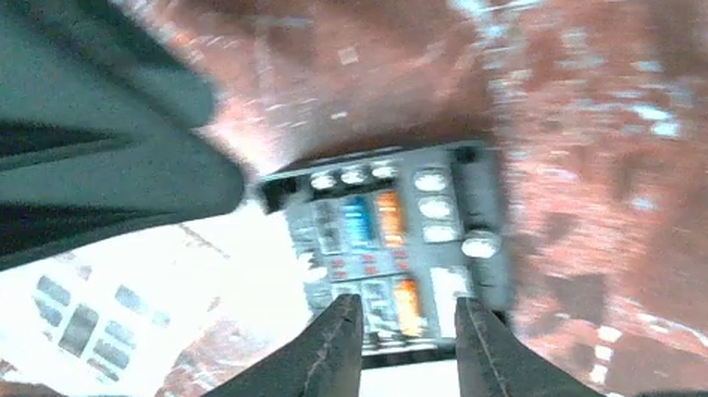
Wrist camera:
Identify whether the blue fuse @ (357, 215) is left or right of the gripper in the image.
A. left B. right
A
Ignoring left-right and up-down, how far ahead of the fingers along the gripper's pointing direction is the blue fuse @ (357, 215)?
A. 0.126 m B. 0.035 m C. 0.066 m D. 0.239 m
C
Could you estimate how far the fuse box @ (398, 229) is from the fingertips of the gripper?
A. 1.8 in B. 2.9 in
B
